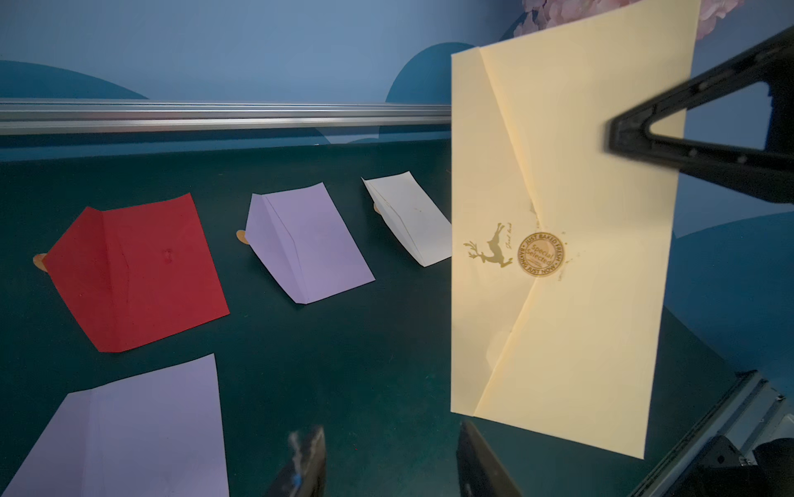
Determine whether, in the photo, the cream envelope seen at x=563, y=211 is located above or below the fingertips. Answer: above
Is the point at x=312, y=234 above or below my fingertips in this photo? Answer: above
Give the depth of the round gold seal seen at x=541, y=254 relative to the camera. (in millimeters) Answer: 158 mm
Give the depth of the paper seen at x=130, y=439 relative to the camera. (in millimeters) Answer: 263 mm
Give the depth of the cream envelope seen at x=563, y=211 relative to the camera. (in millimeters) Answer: 150 mm
